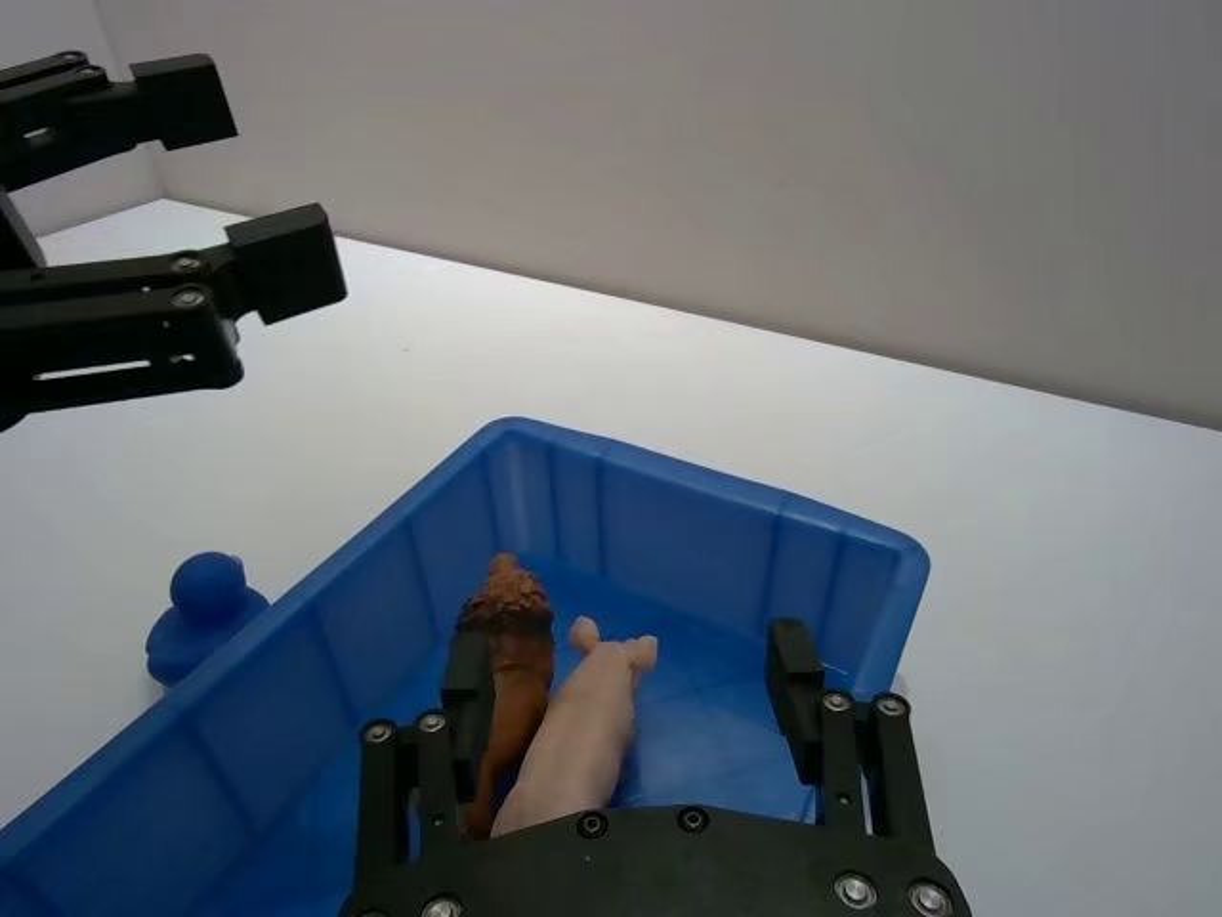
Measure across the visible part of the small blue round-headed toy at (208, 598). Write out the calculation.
True size ≈ 4.8 cm
Edges: (146, 654), (243, 568)
Apparent size = √((243 - 146)² + (654 - 568)²) = 130 px
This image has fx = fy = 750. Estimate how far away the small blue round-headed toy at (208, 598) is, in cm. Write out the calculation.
Distance = focal length × true size / apparent size = 750 × 4.8 / 130 = 27.7 cm
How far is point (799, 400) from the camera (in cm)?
44.5
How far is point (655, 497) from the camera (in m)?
0.29
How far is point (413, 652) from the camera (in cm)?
29.1
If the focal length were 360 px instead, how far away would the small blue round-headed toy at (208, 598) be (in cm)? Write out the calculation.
Distance = focal length × true size / apparent size = 360 × 4.8 / 130 = 13.3 cm
